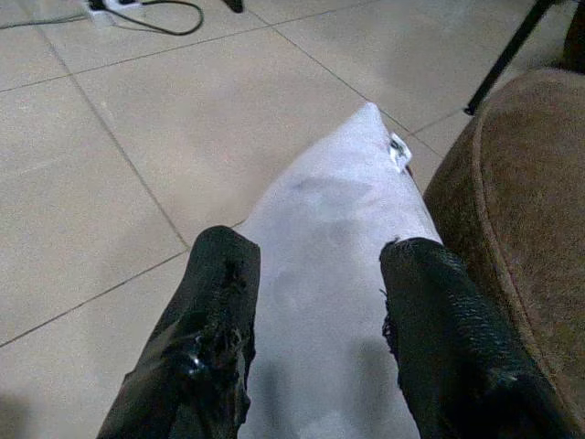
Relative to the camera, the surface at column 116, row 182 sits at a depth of 26.3 inches.
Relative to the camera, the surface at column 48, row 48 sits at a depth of 34.5 inches.
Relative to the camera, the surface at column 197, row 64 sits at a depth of 35.3 inches.
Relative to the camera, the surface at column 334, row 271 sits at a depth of 7.9 inches.
